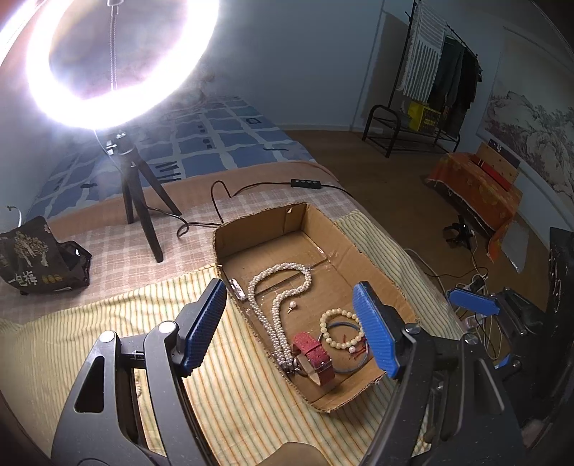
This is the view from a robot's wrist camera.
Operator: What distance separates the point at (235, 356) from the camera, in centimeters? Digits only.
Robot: 22.8
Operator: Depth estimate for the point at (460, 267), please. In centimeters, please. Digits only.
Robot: 82.9
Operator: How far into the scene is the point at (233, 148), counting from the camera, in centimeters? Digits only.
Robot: 65.1
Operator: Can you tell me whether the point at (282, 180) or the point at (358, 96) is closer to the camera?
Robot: point at (282, 180)
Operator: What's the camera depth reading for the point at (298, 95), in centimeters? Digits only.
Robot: 155.8
